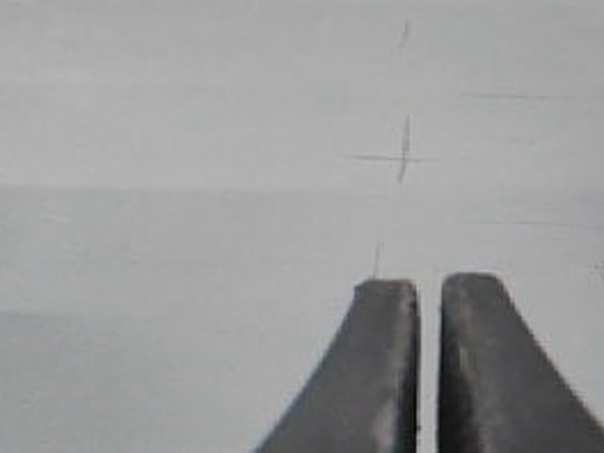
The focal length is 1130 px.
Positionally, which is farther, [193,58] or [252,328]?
[193,58]

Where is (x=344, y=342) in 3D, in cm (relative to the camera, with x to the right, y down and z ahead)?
(0.4, 1.0, 10.1)

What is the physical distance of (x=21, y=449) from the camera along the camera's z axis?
165.1 cm

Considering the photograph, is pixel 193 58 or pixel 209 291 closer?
pixel 209 291

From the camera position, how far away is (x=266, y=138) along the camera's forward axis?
2588 mm

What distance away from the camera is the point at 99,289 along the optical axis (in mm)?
2014

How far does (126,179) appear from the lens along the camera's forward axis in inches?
94.90

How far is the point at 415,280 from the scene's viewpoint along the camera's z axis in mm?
2008

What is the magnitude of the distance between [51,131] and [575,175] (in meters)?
1.18

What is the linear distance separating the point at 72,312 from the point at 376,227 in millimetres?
579

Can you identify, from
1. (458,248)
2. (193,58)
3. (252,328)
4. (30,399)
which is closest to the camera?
(30,399)

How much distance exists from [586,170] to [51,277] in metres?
1.11

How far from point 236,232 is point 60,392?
0.53 metres

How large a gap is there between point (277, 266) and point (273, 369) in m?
0.32

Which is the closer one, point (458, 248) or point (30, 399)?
point (30, 399)

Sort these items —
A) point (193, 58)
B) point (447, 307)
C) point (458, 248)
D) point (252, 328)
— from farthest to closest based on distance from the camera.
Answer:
point (193, 58) → point (458, 248) → point (252, 328) → point (447, 307)

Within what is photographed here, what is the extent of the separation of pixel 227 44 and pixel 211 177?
0.88 metres

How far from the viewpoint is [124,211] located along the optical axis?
89.46 inches

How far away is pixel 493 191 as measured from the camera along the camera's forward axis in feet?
7.58

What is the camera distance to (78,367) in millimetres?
1819

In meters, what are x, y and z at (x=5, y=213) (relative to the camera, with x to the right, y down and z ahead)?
(-0.571, -0.030, 2.291)

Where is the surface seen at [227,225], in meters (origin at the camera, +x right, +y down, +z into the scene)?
(-0.142, -0.004, 2.211)

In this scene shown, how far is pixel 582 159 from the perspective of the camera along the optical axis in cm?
244.5
